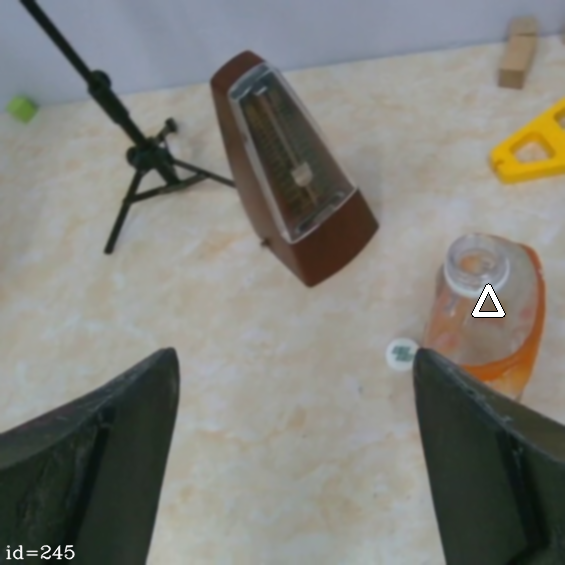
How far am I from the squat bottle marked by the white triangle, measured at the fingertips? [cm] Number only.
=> 13.7
